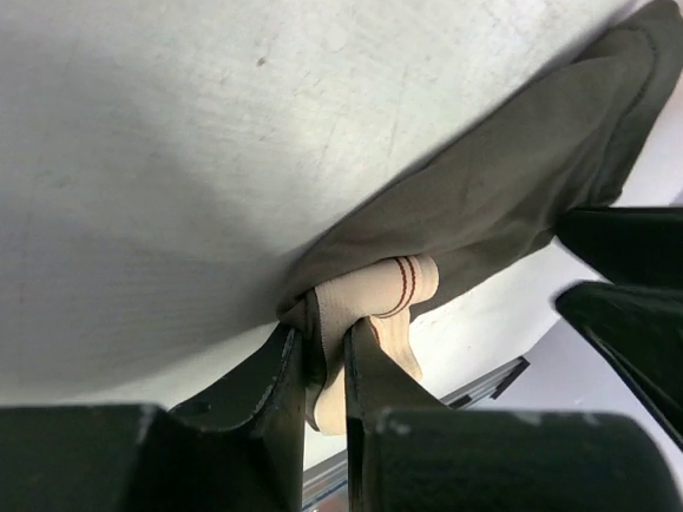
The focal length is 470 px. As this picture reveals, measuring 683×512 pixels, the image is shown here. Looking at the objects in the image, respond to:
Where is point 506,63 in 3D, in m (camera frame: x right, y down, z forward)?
(0.049, -0.057, 0.136)

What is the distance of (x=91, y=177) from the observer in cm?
8.0

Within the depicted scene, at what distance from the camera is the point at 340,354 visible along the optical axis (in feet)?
0.442

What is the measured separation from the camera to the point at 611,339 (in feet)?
0.497

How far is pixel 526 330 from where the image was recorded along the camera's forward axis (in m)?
0.558

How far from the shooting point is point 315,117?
10.3cm

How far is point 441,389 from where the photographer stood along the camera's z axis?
458mm

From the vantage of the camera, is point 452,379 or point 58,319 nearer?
point 58,319

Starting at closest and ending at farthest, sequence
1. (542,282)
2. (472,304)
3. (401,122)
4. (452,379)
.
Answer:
(401,122) < (472,304) < (542,282) < (452,379)

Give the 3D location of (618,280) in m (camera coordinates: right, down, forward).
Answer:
(0.118, 0.010, 0.195)

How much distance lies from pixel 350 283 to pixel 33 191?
0.266 ft

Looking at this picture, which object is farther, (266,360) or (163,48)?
(266,360)

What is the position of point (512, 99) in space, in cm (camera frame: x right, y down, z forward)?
(5.6, -5.1, 15.1)

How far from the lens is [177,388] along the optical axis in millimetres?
143

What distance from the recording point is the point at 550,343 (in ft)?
2.527

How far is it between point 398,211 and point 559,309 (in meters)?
0.065

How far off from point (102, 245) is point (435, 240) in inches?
4.08

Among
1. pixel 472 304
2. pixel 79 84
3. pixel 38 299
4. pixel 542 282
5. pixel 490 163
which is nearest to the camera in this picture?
pixel 79 84

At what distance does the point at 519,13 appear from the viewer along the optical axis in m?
0.124

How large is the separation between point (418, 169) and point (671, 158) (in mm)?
368

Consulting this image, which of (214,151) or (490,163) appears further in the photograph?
(490,163)

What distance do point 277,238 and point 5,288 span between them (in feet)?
0.199

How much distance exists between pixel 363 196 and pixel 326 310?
35mm
